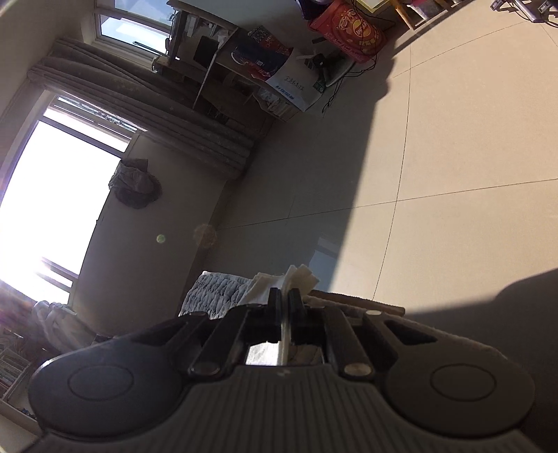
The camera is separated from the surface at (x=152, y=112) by 1851 millimeters.
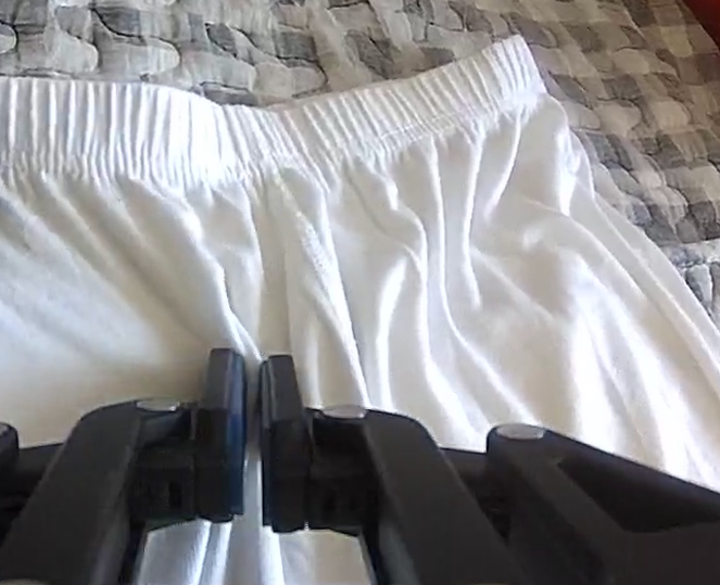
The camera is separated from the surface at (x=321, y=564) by 142 millimeters.
